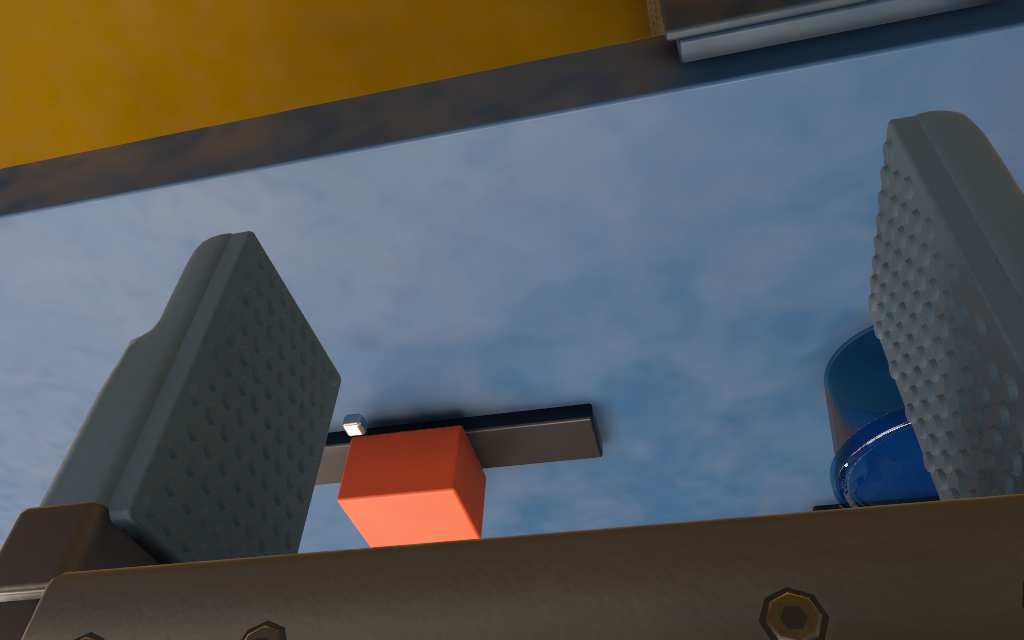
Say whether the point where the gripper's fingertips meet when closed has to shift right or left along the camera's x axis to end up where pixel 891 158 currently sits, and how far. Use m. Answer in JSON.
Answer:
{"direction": "right", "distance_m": 0.042}

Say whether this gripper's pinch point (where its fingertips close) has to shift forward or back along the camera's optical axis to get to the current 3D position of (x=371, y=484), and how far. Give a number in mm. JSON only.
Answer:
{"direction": "forward", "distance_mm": 317}

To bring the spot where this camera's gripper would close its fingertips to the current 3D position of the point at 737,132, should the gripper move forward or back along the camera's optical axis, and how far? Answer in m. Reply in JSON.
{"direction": "forward", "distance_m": 0.200}

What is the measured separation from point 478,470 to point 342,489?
8.3 cm

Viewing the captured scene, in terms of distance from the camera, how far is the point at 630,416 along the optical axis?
18.51 inches

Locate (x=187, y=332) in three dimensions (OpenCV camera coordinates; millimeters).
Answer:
(-46, 2, 112)

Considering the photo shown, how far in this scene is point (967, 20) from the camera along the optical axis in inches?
11.94

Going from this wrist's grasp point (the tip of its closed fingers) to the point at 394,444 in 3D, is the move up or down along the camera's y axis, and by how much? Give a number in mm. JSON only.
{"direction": "down", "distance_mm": 81}

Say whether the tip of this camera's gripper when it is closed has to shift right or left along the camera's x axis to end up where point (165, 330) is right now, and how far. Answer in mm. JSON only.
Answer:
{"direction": "left", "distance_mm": 58}

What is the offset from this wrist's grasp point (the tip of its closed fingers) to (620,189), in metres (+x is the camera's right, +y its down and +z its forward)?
(0.039, -0.050, 0.224)

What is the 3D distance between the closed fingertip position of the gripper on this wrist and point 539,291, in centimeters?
27.1

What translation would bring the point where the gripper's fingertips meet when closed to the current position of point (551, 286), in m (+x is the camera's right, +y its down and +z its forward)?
(0.011, -0.009, 0.268)

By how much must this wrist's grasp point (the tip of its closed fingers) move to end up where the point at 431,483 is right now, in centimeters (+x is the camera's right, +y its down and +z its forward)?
(-5.4, 9.8, 30.8)

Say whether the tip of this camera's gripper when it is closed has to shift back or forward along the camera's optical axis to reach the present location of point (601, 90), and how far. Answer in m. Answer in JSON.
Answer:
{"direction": "forward", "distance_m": 0.201}

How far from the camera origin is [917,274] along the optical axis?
4.02 inches

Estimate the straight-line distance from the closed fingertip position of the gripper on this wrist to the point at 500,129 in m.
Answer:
0.22

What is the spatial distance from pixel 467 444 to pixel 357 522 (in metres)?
0.08

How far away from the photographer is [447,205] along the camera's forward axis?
0.37m

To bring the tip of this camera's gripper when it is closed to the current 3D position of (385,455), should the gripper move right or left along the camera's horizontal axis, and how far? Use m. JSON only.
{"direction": "left", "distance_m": 0.082}

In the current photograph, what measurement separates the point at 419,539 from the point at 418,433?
64 mm
